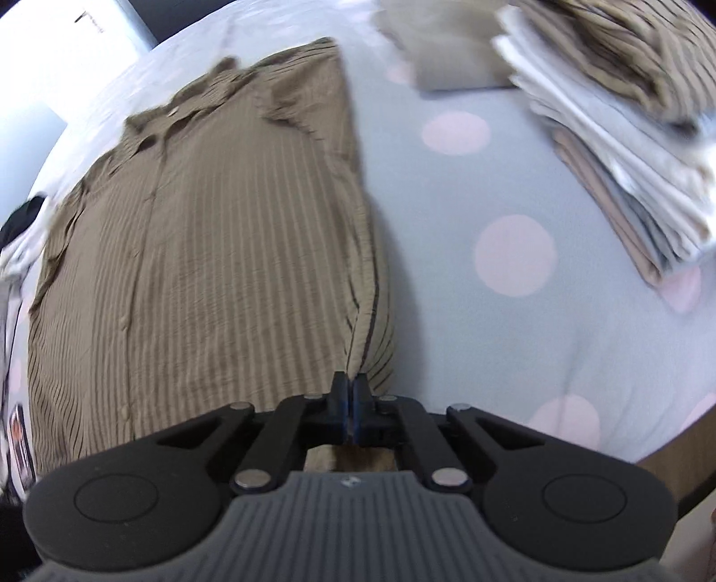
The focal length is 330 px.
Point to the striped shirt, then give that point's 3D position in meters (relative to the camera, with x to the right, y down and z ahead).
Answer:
(200, 251), at (-0.169, -0.054, 0.325)

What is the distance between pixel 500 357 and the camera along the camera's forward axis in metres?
0.221

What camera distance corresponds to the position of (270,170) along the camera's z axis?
34.9 cm

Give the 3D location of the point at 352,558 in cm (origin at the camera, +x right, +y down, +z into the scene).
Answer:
(-0.1, 3.7, 3.7)

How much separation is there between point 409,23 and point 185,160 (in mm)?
376

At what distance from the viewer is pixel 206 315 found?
290 millimetres

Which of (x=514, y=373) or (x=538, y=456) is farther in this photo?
(x=514, y=373)

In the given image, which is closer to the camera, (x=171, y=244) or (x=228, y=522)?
(x=228, y=522)

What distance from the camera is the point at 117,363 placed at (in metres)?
0.297

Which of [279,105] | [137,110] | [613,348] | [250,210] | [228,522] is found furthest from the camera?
[137,110]

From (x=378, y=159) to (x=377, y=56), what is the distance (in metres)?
0.247

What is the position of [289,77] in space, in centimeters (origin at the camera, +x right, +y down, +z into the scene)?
(-10.2, -33.1, 40.2)

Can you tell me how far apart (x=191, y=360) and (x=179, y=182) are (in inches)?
10.35

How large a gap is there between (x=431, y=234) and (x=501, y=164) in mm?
109

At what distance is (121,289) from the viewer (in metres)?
0.336

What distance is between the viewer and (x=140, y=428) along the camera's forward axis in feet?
0.838

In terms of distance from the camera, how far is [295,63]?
434 mm

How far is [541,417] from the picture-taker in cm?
19.7
